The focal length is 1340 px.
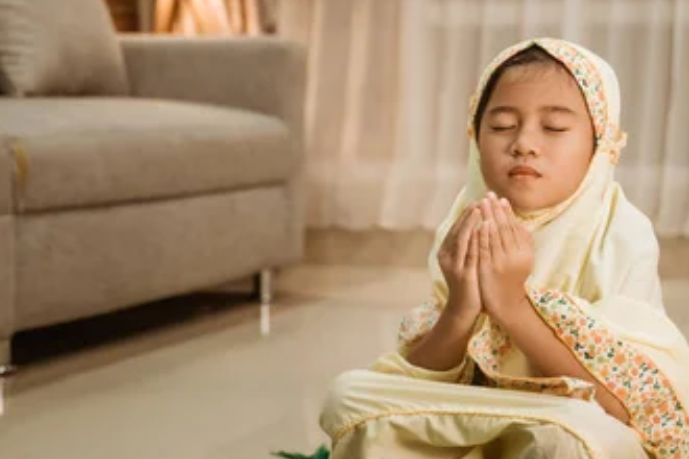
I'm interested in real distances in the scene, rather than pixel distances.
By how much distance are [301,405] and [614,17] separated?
7.10 ft

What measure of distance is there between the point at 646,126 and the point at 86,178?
1.97 metres

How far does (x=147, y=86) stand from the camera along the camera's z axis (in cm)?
374

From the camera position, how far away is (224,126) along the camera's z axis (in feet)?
10.8

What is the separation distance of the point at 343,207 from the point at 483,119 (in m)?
2.84

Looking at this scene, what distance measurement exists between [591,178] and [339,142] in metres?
2.92

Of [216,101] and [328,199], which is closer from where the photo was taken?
[216,101]

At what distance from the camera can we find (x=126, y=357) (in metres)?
2.87

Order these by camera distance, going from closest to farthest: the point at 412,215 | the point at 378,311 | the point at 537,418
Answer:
1. the point at 537,418
2. the point at 378,311
3. the point at 412,215

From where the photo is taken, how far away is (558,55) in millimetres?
1560

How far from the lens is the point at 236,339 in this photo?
309 cm

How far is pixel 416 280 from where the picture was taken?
13.4 ft

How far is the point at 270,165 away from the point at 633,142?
1.25 meters

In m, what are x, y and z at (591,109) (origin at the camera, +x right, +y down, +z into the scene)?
(0.29, -0.14, 1.55)

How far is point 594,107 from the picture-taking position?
1552 mm

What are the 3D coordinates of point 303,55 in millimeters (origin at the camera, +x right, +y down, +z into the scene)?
(-110, -476, 3666)

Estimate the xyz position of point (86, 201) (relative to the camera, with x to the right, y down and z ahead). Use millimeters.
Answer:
(-529, -58, 2782)

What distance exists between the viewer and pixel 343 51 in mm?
4439

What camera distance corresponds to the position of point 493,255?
4.72 feet

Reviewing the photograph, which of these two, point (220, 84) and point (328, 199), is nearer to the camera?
point (220, 84)

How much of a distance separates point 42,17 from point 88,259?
2.85ft

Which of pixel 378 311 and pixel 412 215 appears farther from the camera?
pixel 412 215

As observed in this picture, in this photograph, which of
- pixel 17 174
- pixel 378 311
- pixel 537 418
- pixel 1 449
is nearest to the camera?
pixel 537 418
